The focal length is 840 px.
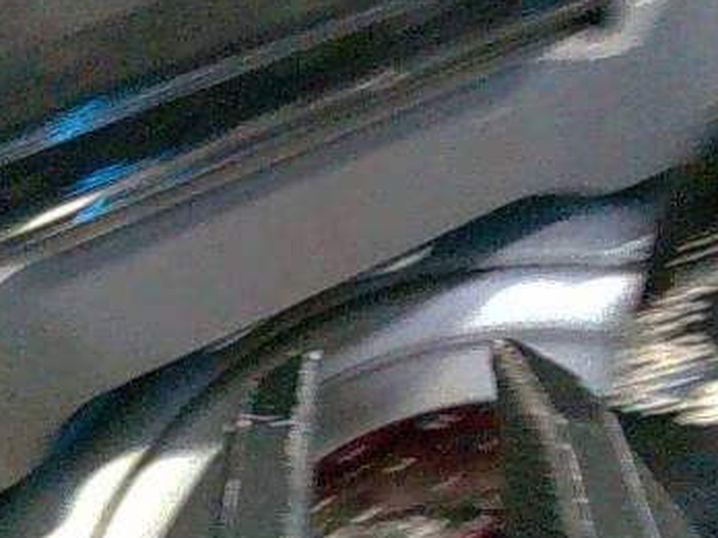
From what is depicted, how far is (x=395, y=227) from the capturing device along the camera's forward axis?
1.121ft

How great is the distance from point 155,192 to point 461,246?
175 mm

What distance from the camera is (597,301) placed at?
0.422 metres

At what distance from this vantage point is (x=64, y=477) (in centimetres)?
34.1

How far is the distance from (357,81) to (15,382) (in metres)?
0.164

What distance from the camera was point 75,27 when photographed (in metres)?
0.275

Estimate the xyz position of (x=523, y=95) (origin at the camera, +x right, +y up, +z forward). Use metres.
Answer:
(0.064, 0.069, 0.338)

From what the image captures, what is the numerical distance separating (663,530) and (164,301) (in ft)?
0.824

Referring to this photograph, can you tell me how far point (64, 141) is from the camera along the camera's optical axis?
27.3 cm

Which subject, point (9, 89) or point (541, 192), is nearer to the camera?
point (9, 89)

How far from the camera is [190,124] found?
0.294 m

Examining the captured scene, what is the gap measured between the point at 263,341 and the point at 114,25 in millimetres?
165

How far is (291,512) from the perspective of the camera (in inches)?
3.01

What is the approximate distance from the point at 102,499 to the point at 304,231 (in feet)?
0.468

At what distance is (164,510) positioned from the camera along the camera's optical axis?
0.366 meters

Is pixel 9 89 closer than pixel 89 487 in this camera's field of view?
Yes

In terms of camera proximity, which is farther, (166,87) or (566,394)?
(166,87)

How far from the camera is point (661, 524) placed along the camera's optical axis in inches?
3.03

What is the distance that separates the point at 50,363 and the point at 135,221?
5.9cm

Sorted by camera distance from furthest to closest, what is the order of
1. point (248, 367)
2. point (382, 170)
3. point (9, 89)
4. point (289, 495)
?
point (248, 367)
point (382, 170)
point (9, 89)
point (289, 495)

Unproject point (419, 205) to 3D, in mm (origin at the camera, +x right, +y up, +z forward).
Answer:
(24, 26, 342)

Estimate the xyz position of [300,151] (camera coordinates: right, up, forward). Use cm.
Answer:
(-2.2, 4.3, 30.5)

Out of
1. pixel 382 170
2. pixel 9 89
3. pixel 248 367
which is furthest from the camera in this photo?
pixel 248 367
